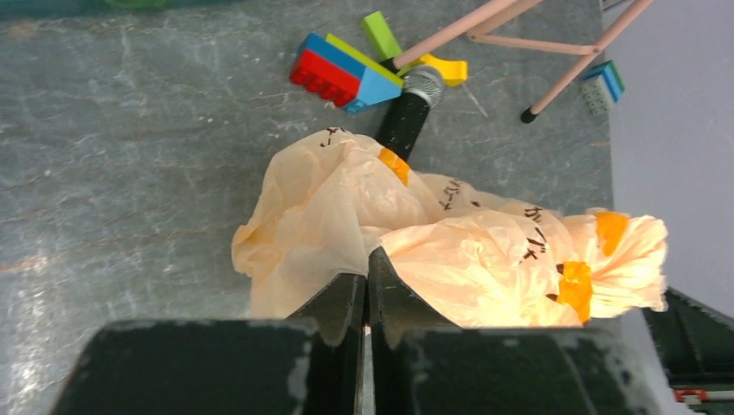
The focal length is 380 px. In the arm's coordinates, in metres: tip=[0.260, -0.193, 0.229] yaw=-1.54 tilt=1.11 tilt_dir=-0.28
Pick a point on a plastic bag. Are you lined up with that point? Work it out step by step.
Plastic bag: pixel (508, 264)
Going straight down, the gripper lands at: (240, 260)
Gap right in the picture: about 0.060 m
Gap up in the picture: about -0.004 m
Picture right, in the arm's axes = (cos(yaw), sin(yaw)) = (cos(-1.54), sin(-1.54)) = (0.031, -1.000)
Picture up, in the arm's axes = (-sin(yaw), cos(yaw)) = (1.000, 0.031)
Move = gap right * picture right + gap up * picture up = 0.060 * (0.031, -1.000) + (-0.004) * (1.000, 0.031) = (-0.002, -0.060) m
Target = tip + move = (0.260, -0.193) + (-0.002, -0.060) = (0.258, -0.253) m
Distance to move = sqrt((-0.002)^2 + (-0.060)^2) = 0.060 m
Lined up (within 0.02 m)? 0.060 >= 0.02, so no
